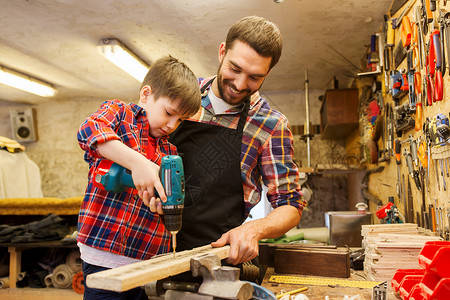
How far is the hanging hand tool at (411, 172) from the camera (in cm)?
247.1
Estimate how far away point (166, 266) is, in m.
0.926
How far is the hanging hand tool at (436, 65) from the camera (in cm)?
187.6
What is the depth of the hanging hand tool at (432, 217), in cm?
210.9
